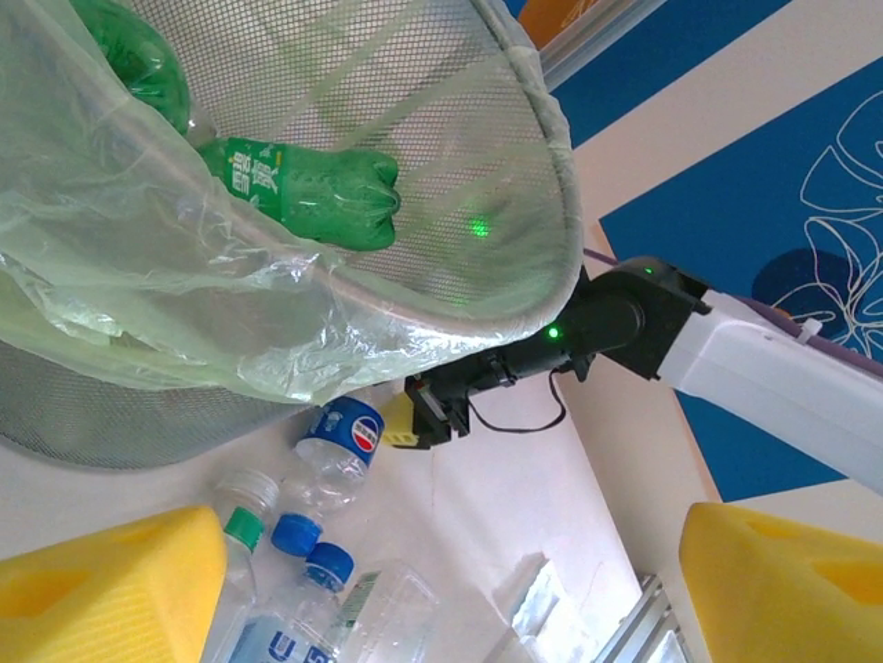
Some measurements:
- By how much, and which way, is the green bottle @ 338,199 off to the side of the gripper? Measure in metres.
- 0.063 metres to the left
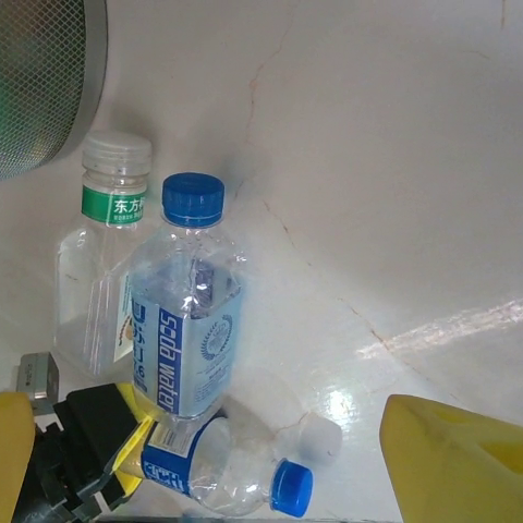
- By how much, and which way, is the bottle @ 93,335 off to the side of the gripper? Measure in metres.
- 0.074 metres to the left
